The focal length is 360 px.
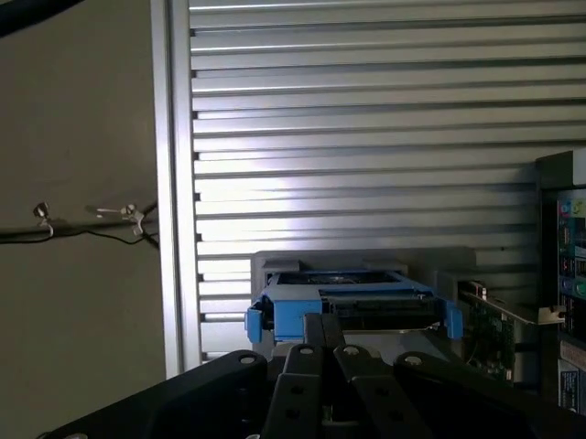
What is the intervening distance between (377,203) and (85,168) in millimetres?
1201

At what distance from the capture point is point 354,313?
0.198 m

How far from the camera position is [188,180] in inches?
13.99

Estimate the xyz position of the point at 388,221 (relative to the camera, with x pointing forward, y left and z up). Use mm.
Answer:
(353, -94, 2)

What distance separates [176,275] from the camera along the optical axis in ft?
1.176

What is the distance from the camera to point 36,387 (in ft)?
4.124

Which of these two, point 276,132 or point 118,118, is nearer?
point 276,132

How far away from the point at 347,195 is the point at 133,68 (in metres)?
1.164

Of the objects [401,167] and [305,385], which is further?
[401,167]

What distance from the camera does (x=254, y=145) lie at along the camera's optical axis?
13.91 inches

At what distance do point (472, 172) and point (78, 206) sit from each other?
1.281 metres

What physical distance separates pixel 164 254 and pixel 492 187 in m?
0.329

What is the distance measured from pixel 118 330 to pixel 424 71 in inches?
49.64

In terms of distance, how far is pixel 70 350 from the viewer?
124.7 centimetres

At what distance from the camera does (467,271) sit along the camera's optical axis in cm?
34.9

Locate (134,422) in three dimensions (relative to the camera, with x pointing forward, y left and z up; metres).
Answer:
(0.075, 0.033, -0.042)

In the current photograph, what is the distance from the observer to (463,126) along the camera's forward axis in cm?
34.9

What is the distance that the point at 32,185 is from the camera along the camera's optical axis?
1.252 meters

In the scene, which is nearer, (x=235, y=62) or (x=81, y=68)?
(x=235, y=62)

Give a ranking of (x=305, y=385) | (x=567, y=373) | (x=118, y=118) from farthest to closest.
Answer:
(x=118, y=118)
(x=567, y=373)
(x=305, y=385)

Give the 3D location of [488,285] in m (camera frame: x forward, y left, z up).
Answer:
(0.354, -0.194, -0.062)

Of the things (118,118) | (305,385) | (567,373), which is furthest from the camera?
(118,118)

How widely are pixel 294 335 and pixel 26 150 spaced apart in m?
1.445
